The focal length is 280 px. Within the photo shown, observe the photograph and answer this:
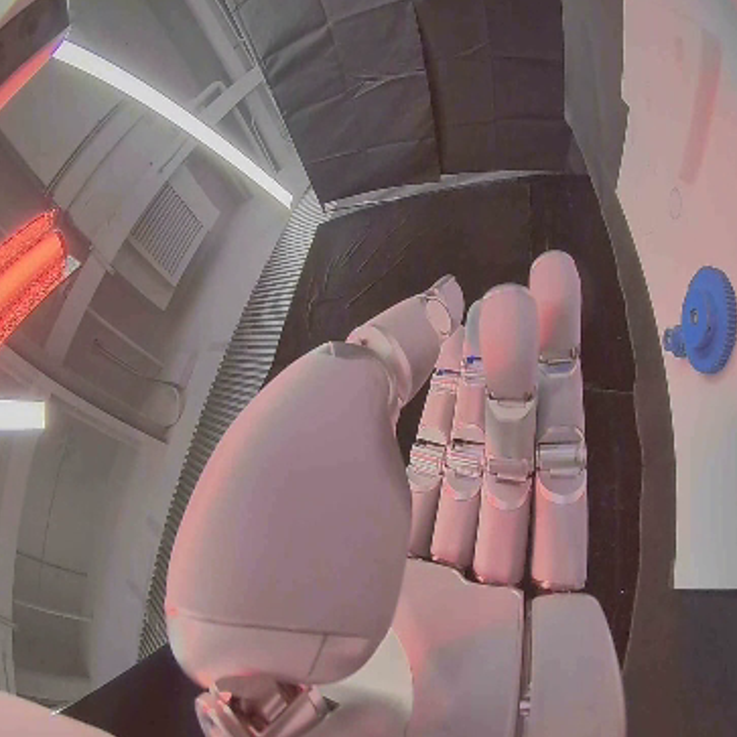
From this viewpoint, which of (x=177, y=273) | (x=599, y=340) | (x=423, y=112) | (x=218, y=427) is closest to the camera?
(x=599, y=340)

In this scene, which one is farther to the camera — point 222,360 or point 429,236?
point 222,360

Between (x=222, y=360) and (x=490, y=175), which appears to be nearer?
(x=490, y=175)

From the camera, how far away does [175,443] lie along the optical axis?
129.0cm

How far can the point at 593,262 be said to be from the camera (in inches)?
28.26

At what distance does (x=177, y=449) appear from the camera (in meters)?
1.281

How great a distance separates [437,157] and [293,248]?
0.849m

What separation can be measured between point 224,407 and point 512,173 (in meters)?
1.585

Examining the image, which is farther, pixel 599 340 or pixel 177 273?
pixel 177 273

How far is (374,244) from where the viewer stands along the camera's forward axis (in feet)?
3.835

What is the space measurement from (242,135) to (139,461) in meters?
2.260

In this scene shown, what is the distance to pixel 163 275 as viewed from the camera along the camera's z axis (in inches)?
58.93

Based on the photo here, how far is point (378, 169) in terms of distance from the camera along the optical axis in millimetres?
1205

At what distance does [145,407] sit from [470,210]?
1898 mm

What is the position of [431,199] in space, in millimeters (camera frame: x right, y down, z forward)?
(278, -614, 1150)

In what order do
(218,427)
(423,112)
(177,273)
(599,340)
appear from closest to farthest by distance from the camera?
(599,340) < (423,112) < (218,427) < (177,273)

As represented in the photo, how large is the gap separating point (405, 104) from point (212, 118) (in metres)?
1.421

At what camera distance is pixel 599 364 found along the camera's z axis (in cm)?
61.4

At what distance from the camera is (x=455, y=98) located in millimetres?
898

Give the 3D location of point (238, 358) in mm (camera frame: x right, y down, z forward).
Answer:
(-656, -49, 1311)

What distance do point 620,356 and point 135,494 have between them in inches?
86.87

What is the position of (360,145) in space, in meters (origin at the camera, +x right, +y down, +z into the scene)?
(-0.043, -0.824, 1.129)

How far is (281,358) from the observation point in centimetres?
114.0
